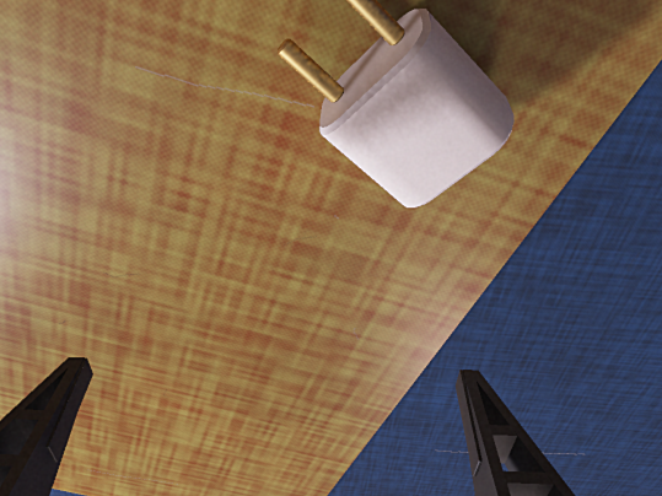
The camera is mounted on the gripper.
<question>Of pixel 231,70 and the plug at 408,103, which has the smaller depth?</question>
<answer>the plug at 408,103</answer>
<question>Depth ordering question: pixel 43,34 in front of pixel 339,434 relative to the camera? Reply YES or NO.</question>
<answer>YES</answer>
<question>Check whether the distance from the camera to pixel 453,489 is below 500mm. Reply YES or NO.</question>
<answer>YES</answer>
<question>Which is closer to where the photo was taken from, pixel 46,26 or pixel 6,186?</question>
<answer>pixel 46,26</answer>
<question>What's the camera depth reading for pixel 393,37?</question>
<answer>roughly 121mm</answer>
